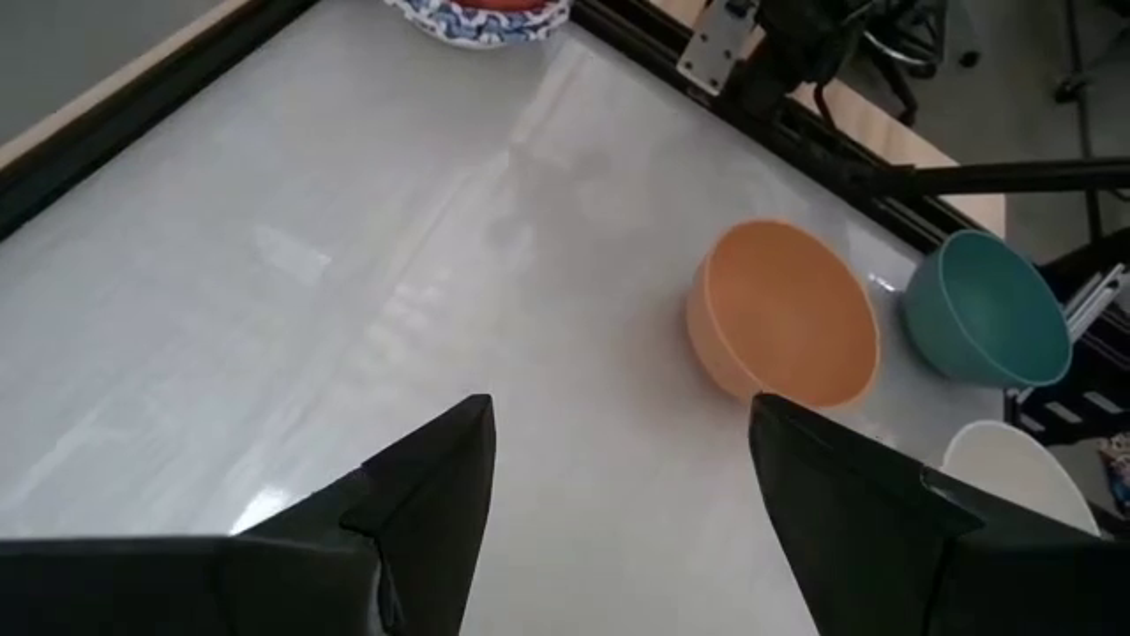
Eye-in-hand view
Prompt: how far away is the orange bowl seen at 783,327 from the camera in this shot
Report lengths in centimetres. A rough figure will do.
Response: 46

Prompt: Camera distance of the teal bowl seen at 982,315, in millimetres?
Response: 549

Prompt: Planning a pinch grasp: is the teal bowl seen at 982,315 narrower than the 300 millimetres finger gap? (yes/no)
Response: yes

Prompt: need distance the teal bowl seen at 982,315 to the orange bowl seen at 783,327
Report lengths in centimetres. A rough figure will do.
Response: 25

